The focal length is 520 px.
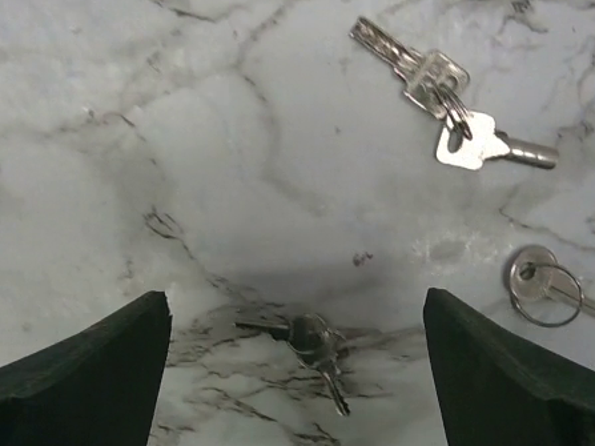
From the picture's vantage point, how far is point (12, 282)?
184mm

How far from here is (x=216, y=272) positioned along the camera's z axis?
182 millimetres

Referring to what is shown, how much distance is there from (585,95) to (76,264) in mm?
181

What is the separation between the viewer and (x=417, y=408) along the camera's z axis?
0.190 m

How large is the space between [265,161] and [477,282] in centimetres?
8.5

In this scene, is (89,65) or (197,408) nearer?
(89,65)

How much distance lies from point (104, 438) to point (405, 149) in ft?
0.405

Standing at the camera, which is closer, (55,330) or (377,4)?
(377,4)

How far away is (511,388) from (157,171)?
13.3cm

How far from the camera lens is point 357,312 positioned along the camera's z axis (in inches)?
7.25

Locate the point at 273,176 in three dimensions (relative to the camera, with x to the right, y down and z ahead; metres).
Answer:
(-0.008, -0.015, 0.176)

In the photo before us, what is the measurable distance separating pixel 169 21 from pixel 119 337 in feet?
0.346

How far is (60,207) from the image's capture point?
7.05 inches

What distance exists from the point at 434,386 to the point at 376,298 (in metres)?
0.065

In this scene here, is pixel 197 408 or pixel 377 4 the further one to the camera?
pixel 197 408

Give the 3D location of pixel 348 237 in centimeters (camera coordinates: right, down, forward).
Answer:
(1.7, 0.5, 18.0)

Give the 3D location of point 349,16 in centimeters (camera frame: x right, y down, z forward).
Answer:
(1.7, -6.6, 16.7)

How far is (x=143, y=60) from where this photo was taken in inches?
6.71

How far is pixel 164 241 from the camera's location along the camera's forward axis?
18.1 centimetres

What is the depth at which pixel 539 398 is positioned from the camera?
7.1 cm

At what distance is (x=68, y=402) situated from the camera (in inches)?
3.42
